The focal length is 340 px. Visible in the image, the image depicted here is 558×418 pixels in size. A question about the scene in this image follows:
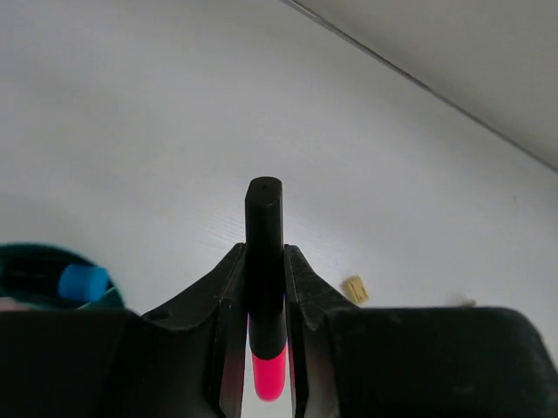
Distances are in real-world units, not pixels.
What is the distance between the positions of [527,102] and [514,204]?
185 millimetres

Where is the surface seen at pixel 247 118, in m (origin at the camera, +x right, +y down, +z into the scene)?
(-0.045, -0.126, 0.451)

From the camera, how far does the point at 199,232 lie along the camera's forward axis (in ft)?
1.287

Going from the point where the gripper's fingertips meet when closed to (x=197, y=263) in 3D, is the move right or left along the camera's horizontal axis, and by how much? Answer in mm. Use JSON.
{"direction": "left", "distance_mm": 88}

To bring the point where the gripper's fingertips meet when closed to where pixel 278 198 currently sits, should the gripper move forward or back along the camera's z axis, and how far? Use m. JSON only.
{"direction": "back", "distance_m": 0.035}

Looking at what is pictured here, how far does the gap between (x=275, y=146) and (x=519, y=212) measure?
498mm

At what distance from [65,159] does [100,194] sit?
5.0 centimetres

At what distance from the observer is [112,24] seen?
0.408 meters

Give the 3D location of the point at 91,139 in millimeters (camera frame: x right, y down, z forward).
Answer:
(-207, -81, 369)

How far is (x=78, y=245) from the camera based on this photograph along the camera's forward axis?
0.341m

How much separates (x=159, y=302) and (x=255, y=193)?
28.9 cm

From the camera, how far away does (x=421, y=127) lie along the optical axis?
58.2 cm

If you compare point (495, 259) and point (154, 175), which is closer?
point (154, 175)

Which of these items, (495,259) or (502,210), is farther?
(502,210)

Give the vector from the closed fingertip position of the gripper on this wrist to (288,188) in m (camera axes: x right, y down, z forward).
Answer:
(0.015, -0.050, 0.302)

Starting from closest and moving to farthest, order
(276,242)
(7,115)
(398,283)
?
(276,242) → (7,115) → (398,283)

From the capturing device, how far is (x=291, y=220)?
1.452ft

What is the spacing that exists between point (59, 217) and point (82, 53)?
193mm

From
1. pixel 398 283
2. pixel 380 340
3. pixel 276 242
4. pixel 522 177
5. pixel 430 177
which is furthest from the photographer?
pixel 522 177

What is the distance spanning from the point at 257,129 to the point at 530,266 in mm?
550

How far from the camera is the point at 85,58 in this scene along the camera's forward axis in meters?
0.386

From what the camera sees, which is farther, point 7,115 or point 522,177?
point 522,177

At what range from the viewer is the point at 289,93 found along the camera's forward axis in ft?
1.598

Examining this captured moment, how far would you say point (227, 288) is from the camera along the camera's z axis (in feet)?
0.305

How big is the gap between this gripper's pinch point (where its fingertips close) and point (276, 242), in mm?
32

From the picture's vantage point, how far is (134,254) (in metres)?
0.359

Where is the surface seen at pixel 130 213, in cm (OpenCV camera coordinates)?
(-16.3, 0.0, 36.7)
